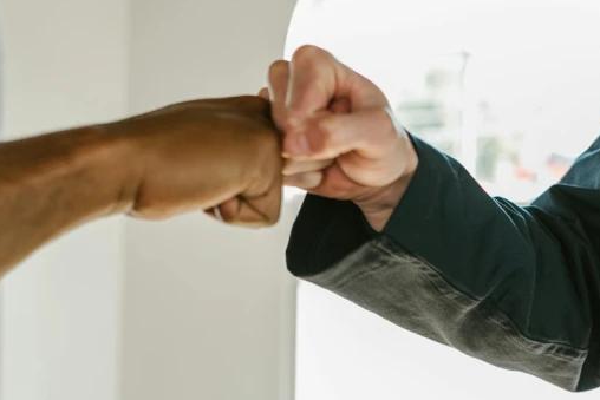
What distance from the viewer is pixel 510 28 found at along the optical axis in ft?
7.55

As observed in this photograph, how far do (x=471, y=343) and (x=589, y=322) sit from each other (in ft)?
0.35

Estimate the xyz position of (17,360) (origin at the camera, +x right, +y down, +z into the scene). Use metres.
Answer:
(-0.77, 0.44, 2.13)

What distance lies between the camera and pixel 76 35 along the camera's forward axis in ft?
7.60

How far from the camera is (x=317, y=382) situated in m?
2.46

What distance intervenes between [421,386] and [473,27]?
1.12 m

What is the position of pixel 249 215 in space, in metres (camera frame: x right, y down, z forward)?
(-0.04, 0.01, 0.57)

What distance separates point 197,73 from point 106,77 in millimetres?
289

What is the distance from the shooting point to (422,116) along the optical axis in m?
2.41

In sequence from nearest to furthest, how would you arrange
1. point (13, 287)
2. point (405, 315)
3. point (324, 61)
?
point (324, 61)
point (405, 315)
point (13, 287)

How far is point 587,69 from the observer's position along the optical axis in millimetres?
2209

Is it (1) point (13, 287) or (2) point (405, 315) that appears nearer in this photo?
(2) point (405, 315)

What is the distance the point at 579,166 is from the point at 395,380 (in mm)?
1706

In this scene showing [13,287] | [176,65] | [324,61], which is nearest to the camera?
[324,61]

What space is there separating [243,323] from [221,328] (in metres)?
0.08

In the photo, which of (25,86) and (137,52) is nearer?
(25,86)

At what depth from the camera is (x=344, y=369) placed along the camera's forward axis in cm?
244

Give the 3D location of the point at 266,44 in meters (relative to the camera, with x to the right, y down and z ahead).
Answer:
(-0.10, -0.48, 2.37)

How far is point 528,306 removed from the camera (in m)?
0.66

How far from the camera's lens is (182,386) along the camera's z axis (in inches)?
98.0

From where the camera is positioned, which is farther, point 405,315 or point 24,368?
point 24,368

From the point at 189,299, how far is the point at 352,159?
1.96 meters

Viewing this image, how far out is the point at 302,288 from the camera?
246cm
